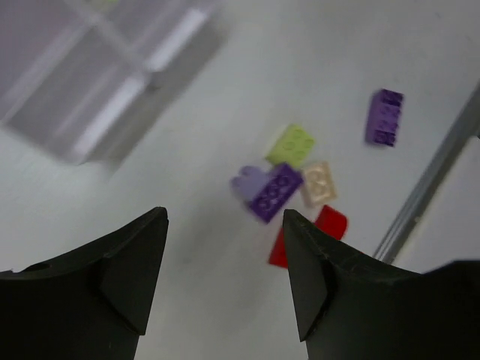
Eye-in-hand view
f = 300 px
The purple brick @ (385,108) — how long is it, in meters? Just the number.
0.062

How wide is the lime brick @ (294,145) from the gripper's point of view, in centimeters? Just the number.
3.6

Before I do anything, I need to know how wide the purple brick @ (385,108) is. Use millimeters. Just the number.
35

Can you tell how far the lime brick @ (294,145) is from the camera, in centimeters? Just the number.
31.4

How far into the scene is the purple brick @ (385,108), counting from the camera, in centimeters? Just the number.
33.7

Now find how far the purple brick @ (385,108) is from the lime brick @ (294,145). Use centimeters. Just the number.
12.2

